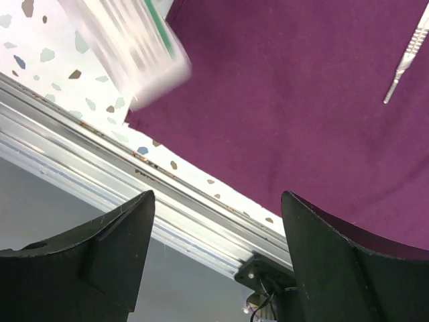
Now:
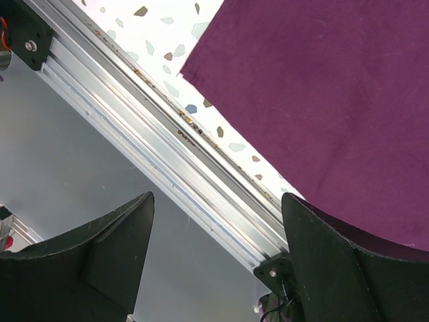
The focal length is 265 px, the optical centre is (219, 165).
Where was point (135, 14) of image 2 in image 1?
[69, 77]
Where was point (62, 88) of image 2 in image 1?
[9, 153]
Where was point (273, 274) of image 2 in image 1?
[252, 276]
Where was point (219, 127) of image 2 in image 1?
[172, 161]
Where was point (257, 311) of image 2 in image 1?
[247, 312]
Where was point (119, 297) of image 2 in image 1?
on the gripper
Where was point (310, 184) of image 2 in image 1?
[262, 193]
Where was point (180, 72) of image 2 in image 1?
[125, 121]
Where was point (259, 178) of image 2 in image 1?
[218, 197]
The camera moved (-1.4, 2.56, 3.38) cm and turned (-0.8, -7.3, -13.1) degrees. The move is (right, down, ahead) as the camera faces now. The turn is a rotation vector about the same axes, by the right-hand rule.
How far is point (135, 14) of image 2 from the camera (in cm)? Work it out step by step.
Same point in image 1: (69, 77)
Lens distortion: small
Without the rotation = (69, 77) rotated by (0.8, 7.3, 13.1) degrees = (132, 51)
Parallax in y = 51 - 14 = 37 px
Pixels from centre = 51 - 165 = -114 px
Depth = (focal length * move down - pixels from centre * move ahead) / parallax = (265 * 2.56 - (-114) * 3.38) / 37 = (678.4 - (-385.32)) / 37 = 1063.72 / 37 = 28.7 cm
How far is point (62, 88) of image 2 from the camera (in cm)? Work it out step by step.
Same point in image 1: (9, 153)
Lens distortion: small
Without the rotation = (9, 153) rotated by (0.8, 7.3, 13.1) degrees = (66, 111)
Parallax in y = 111 - 88 = 23 px
Pixels from centre = 111 - 165 = -54 px
Depth = (focal length * move down - pixels from centre * move ahead) / parallax = (265 * 2.56 - (-54) * 3.38) / 23 = (678.4 - (-182.52)) / 23 = 860.92 / 23 = 37.4 cm
